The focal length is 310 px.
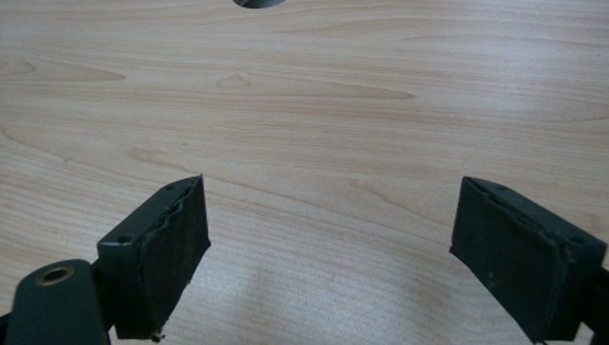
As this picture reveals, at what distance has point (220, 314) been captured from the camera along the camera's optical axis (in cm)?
12.0

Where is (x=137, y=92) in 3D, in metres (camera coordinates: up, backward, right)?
(0.049, -0.190, -0.102)

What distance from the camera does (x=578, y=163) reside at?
13.9cm

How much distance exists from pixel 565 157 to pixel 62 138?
258 mm

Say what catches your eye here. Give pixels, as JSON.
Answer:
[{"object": "disc", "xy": [259, 3]}]

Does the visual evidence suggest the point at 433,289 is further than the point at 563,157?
No

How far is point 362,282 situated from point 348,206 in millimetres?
33

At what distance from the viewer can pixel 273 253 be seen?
13.0cm

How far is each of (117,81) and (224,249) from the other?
0.139 meters

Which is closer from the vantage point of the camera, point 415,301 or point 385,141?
point 415,301

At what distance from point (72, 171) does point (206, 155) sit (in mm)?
72

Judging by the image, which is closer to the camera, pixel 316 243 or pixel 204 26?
pixel 316 243

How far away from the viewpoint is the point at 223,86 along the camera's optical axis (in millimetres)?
185

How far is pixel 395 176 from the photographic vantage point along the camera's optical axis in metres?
0.144

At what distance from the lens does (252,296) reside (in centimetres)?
12.2

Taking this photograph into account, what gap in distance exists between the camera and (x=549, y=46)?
178mm

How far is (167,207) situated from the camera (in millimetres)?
74

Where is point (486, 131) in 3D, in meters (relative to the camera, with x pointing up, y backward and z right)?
(0.020, -0.152, 0.089)
